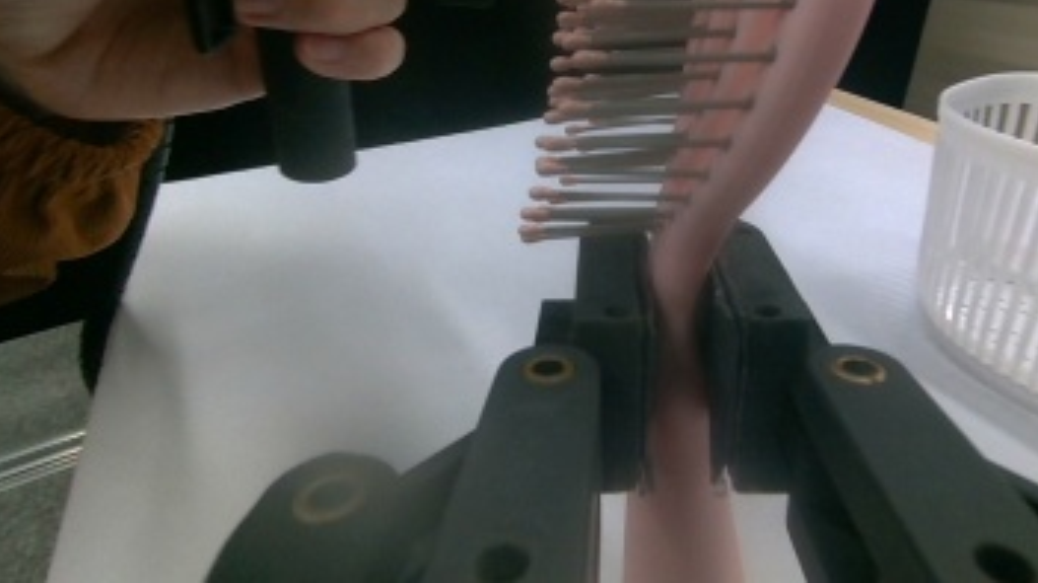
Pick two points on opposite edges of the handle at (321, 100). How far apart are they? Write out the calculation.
Real size ~ 2.2 cm
Opposite edges: (274, 109), (350, 96)
Apparent size = sqrt((350 - 274)**2 + (109 - 96)**2) = 77 px
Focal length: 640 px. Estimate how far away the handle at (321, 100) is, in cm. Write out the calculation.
Depth = focal length * real size / apparent size = 640 * 2.2 / 77 = 18.3 cm
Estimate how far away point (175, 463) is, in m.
0.225
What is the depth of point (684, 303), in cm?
8.7
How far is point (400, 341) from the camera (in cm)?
28.0
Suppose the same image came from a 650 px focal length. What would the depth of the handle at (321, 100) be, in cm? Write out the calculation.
Depth = focal length * real size / apparent size = 650 * 2.2 / 77 = 18.6 cm
